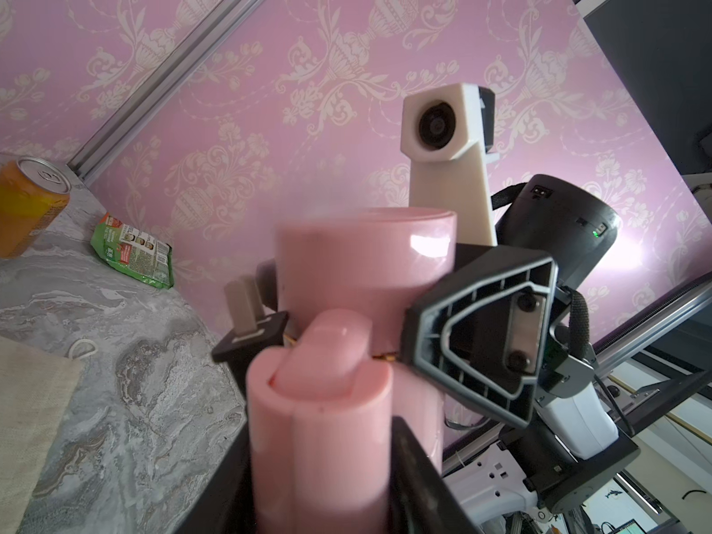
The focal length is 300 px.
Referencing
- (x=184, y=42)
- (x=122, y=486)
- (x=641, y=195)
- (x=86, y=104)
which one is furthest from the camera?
(x=641, y=195)

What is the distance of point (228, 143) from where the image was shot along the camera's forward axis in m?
0.605

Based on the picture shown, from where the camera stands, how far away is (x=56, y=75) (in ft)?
1.326

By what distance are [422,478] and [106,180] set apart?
79.9 cm

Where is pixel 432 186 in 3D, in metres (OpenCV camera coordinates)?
(0.040, -0.041, 0.165)

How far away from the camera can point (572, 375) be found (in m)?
0.239

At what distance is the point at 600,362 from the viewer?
732 mm

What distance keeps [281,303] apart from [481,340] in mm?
84

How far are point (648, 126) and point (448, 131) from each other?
0.771 m

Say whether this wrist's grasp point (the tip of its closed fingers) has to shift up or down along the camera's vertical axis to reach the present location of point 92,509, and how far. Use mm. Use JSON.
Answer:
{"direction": "down", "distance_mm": 174}

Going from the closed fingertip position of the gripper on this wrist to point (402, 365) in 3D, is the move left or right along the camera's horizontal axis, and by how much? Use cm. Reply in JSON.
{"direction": "right", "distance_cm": 2.3}

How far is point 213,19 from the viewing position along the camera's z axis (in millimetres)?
532

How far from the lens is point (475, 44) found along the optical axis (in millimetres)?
609

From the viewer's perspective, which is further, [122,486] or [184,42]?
[184,42]

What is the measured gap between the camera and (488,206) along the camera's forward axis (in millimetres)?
156

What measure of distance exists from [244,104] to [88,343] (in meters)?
0.485

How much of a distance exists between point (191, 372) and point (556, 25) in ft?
2.977

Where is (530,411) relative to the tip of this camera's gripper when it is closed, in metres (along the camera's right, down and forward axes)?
(0.078, 0.005, 0.032)

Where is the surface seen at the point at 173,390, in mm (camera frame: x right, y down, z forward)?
(-280, 176, 434)

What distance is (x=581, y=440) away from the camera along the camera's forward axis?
1.157 ft

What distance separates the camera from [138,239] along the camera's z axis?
0.531 meters

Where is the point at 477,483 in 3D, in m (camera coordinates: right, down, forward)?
(0.155, 0.264, 0.413)

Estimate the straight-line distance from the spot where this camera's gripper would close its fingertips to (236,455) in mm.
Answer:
30

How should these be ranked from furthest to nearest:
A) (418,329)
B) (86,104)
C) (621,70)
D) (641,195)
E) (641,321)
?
(641,321)
(641,195)
(621,70)
(86,104)
(418,329)

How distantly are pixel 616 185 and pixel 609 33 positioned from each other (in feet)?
0.900

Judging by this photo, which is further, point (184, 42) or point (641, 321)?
point (641, 321)
